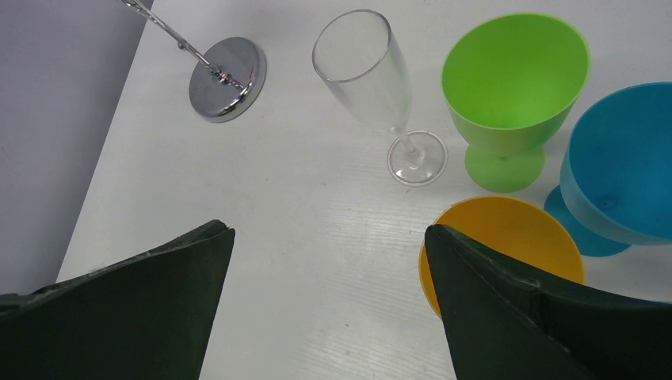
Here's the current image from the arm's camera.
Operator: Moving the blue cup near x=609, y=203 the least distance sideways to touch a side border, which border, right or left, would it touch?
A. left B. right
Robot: B
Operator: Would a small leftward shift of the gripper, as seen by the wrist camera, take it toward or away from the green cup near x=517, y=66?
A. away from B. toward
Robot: A
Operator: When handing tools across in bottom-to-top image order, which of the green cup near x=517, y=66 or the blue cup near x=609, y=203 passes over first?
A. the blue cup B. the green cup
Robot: A
